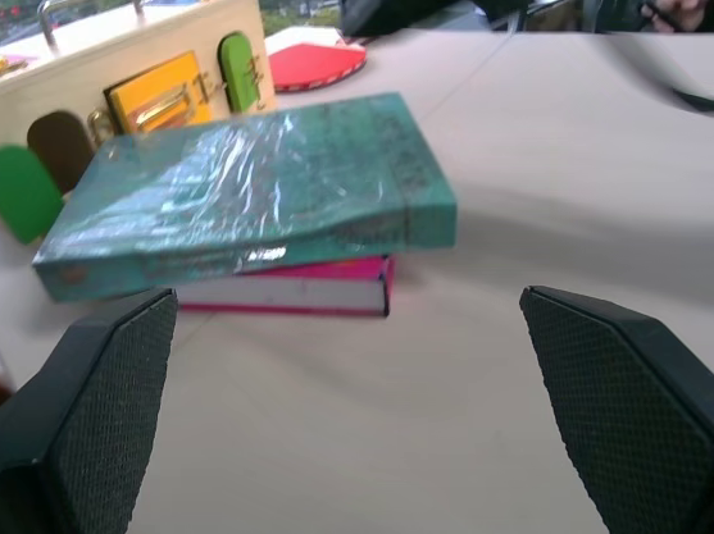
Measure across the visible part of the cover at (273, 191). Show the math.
True size ≈ 22.7 cm
Endpoints: (56, 223), (439, 167)
Size in the image = sqrt((439 - 56)^2 + (223 - 167)^2) = 387 px
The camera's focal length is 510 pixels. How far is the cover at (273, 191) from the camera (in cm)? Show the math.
Distance from the camera = focal length * true size / size in the image = 510 * 22.7 / 387 = 29.9 cm
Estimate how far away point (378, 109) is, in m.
0.360
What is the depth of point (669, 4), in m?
0.881
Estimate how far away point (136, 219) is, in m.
0.288
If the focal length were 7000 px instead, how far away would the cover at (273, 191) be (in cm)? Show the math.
Distance from the camera = focal length * true size / size in the image = 7000 * 22.7 / 387 = 410.6 cm
